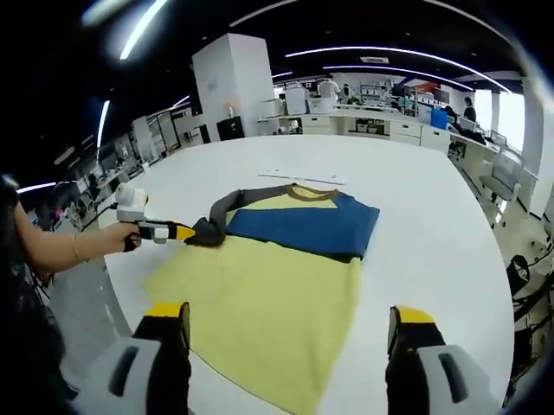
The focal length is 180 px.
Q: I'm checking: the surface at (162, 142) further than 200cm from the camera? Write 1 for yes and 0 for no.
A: 1
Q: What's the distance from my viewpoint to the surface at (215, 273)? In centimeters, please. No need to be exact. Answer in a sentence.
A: Along the camera's viewing axis, the surface at (215, 273) is 29cm out.
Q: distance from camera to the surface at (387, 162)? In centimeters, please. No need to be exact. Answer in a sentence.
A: The camera sees the surface at (387, 162) at a depth of 58cm.
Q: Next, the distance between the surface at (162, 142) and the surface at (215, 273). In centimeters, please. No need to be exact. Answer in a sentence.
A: A string stretched from the surface at (162, 142) to the surface at (215, 273) would measure 671cm.
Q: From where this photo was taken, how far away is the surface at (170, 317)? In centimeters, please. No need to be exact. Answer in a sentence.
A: From the viewpoint of this photo, the surface at (170, 317) is 7cm away.
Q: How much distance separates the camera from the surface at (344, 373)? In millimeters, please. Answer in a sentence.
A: The range from the camera to the surface at (344, 373) is 146mm.
